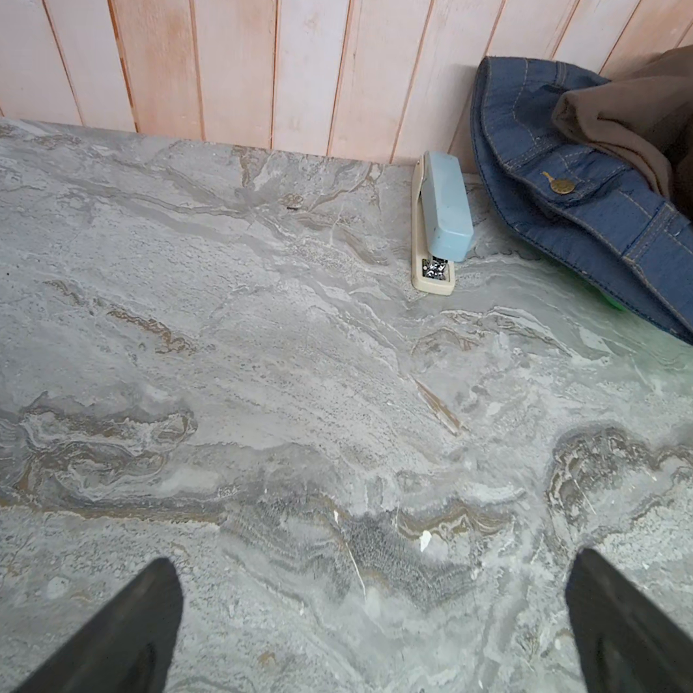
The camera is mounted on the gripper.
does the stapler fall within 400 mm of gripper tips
yes
